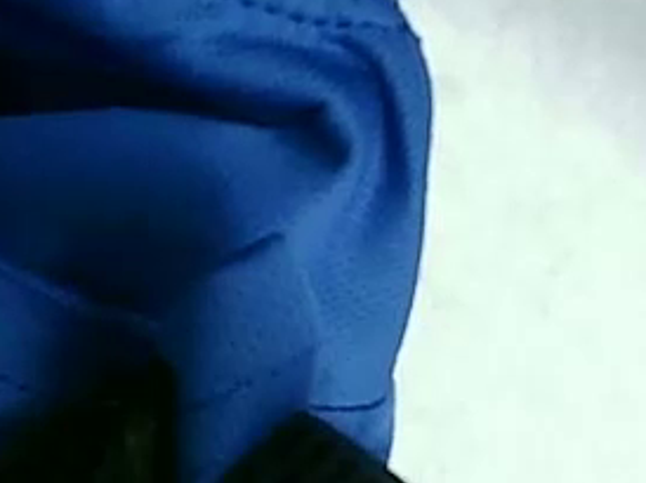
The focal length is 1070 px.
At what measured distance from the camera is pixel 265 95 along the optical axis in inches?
5.59

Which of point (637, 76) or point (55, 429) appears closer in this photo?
point (55, 429)

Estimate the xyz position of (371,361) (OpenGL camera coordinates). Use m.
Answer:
(0.007, -0.017, -0.155)

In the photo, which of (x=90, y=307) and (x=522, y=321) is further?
(x=522, y=321)

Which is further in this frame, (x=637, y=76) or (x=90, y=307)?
(x=637, y=76)

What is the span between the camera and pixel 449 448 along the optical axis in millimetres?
175

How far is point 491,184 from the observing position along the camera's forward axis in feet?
0.57

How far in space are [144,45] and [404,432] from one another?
76 mm

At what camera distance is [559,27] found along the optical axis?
6.93 inches

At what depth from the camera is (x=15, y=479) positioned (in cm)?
11.0

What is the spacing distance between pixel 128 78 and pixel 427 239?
0.06 m

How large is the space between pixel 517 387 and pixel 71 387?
0.08m

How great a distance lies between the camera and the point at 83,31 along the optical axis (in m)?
0.14

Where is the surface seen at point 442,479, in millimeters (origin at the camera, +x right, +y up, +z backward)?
(19, -38, -175)

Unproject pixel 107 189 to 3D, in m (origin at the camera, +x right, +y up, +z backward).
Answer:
(-0.027, 0.007, -0.133)

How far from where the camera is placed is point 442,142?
173 mm

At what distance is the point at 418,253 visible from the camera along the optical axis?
0.512 ft

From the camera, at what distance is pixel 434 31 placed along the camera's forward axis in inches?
6.79

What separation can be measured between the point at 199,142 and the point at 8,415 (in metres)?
0.04

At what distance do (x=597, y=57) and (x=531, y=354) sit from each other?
4.9cm
